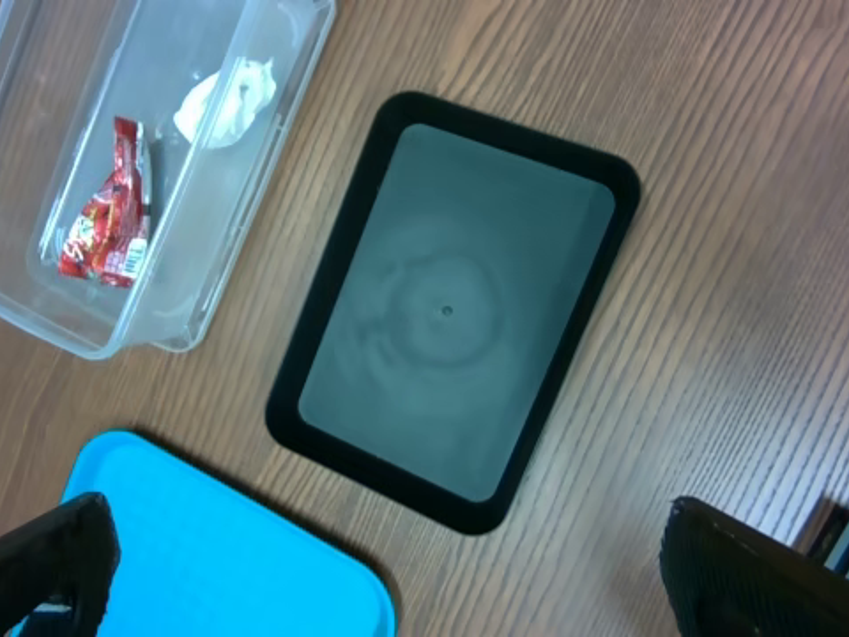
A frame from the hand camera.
the red wrapper at (105, 245) observed depth: 45.6 cm
